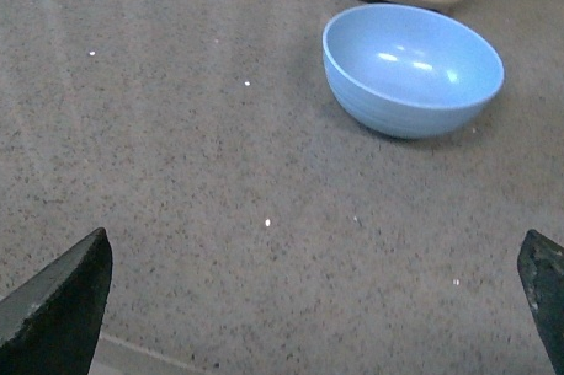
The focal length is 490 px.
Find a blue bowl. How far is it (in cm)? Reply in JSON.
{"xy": [411, 74], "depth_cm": 41.5}
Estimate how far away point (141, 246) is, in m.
0.281
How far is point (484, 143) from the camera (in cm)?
37.8
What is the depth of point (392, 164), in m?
0.351
